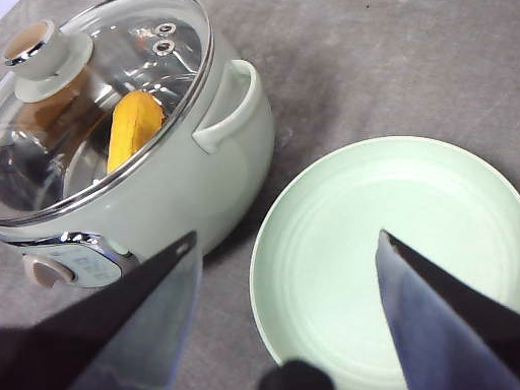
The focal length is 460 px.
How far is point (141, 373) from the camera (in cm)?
9.0
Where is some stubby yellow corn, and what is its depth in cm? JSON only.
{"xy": [134, 127], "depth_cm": 40.9}
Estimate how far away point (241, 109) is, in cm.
31.0
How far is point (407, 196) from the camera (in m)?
0.357
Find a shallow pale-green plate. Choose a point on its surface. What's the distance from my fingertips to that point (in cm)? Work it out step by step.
Where the fingertips would meet: at (289, 242), depth ≈ 13.4 cm
Shallow pale-green plate: at (464, 216), depth ≈ 33.0 cm
Forward = object depth - fingertip depth = 33.0 - 13.4 = 19.6 cm
Right of the fingertips ≈ 12.6 cm
Down from the fingertips ≈ 1.9 cm
Total distance = √(forward² + right² + down²) = √(19.6² + 12.6² + 1.9²) = 23.4 cm
